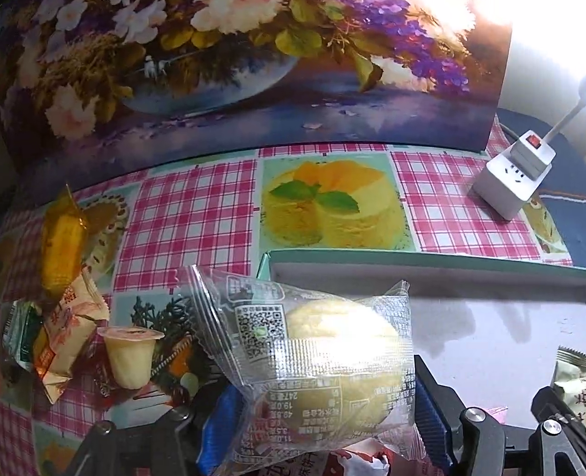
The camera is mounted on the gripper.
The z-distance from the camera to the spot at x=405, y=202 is 21.6 centimeters.
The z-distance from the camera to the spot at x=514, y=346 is 14.2 centimeters.
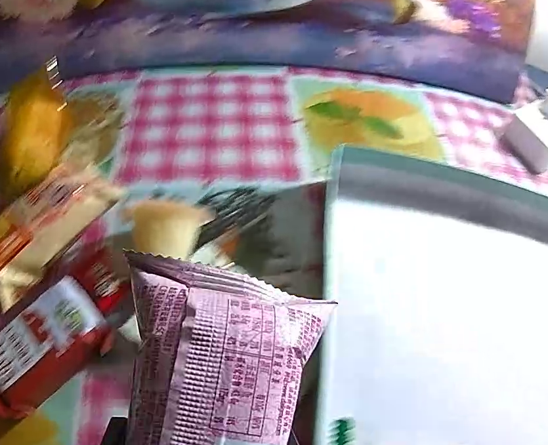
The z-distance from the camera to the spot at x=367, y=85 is 33.5 centimeters.
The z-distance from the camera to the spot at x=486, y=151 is 31.4 centimeters.
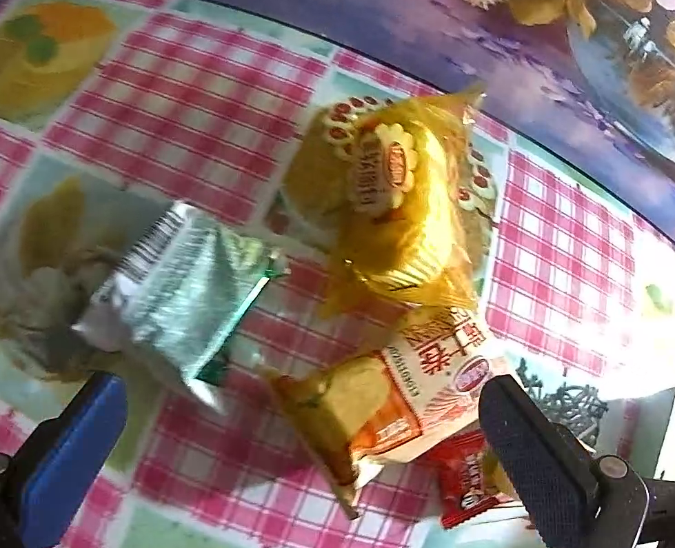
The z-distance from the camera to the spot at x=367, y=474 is 14.1 centimeters.
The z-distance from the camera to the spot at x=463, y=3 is 19.9 centimeters.
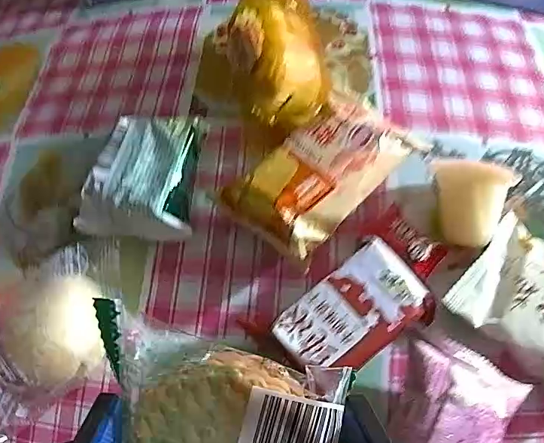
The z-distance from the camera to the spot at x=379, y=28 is 30.0 centimeters.
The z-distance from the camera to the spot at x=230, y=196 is 22.4 centimeters.
